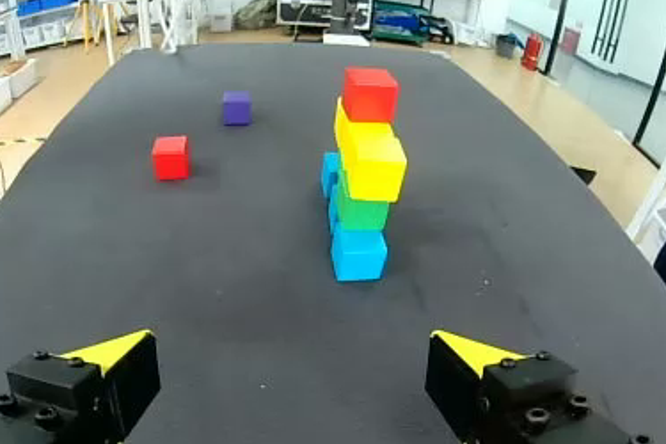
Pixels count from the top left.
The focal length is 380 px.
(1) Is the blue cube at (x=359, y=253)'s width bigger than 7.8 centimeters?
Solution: no
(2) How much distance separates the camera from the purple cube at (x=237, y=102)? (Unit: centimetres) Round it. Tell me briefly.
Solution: Along the camera's viewing axis, the purple cube at (x=237, y=102) is 41 centimeters out.
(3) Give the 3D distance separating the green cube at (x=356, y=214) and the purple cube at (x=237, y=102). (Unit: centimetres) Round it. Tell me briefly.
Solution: Straight-line distance, the green cube at (x=356, y=214) to the purple cube at (x=237, y=102): 23 centimeters.
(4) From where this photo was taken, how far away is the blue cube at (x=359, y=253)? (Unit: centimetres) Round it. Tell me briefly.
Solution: The estimated depth of the blue cube at (x=359, y=253) from the camera is 24 centimeters.
